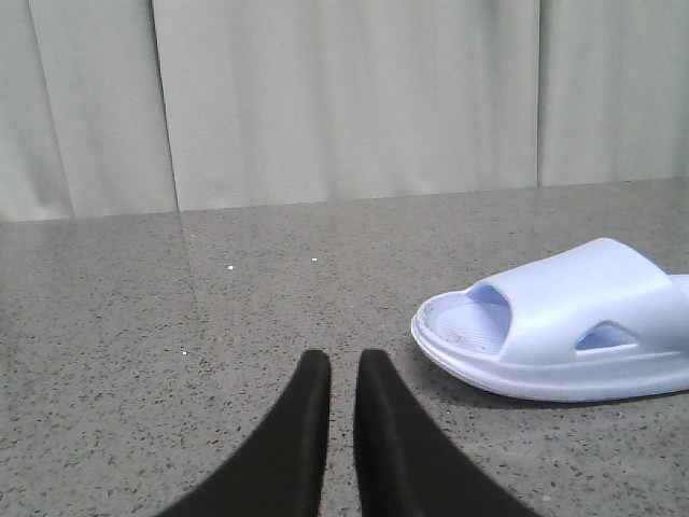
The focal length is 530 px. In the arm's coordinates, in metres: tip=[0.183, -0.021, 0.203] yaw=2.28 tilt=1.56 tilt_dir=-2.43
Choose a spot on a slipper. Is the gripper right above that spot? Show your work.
Slipper: at (560, 323)
Going straight down, the gripper lands: below the picture
Offset right in the picture ≈ 0.103 m
Offset up in the picture ≈ 0.129 m
Picture right, in the arm's axes = (cos(yaw), sin(yaw)) = (cos(2.28), sin(2.28)) = (-0.651, 0.759)
Picture up, in the arm's axes = (-sin(yaw), cos(yaw)) = (-0.759, -0.651)
Move = offset right * picture right + offset up * picture up = 0.103 * (-0.651, 0.759) + 0.129 * (-0.759, -0.651) = (-0.165, -0.006) m
Goal = tip + move = (0.183, -0.021) + (-0.165, -0.006) = (0.018, -0.027) m
Distance to move = sqrt((-0.165)^2 + (-0.006)^2) = 0.165 m
Lined up (within 0.02 m)? 0.165 >= 0.02, so no
